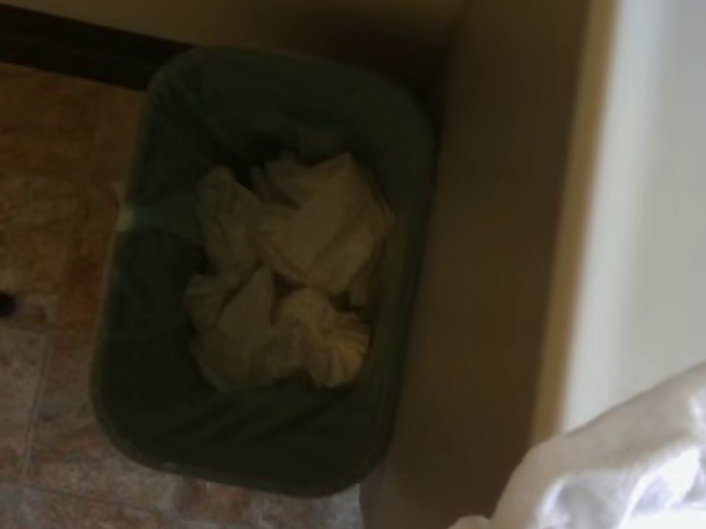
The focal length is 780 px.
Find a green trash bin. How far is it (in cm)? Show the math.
Location: (233, 109)
Endpoints: (230, 482), (297, 55)
Size in pixels = sqrt((297 - 230)^2 + (482 - 55)^2) = 432 px
Physical size ≈ 37.7 cm
Distance = focal length * physical size / size in pixels = 780 * 37.7 / 432 = 68.1 cm
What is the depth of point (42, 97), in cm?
108.4
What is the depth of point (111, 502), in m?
1.058
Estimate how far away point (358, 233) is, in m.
0.881
